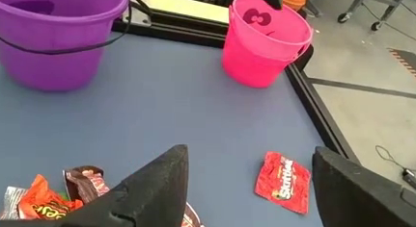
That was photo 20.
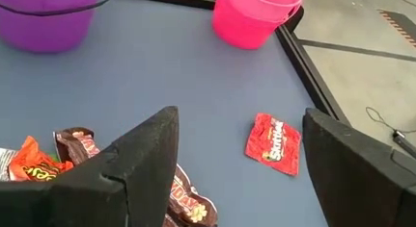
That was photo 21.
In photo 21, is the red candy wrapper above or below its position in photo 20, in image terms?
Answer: above
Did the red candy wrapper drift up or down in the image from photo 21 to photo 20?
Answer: down
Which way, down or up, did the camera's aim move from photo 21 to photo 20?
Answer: up
